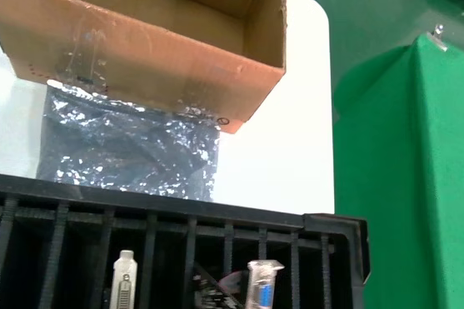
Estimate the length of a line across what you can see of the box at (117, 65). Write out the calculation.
True span: about 32.5 cm
Opposite edges: (13, 65), (284, 65)
Span in the image = 284 - 13 = 271 px
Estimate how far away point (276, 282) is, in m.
0.37
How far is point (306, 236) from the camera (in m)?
0.37
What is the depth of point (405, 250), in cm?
73.2
